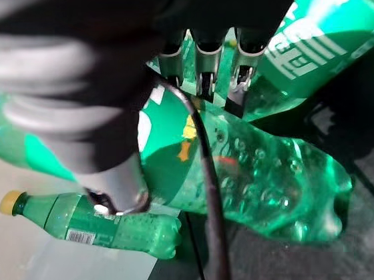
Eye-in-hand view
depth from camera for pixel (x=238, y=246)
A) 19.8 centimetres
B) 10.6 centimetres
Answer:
A
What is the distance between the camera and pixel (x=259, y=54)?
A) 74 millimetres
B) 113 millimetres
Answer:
B
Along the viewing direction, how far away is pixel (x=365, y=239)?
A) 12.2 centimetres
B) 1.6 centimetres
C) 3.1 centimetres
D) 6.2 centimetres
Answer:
A
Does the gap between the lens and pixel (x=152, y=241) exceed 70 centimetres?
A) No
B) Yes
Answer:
A
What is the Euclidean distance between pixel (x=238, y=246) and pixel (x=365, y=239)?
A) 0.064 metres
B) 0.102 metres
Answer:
B
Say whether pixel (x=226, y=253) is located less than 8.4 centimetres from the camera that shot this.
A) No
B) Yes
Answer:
B
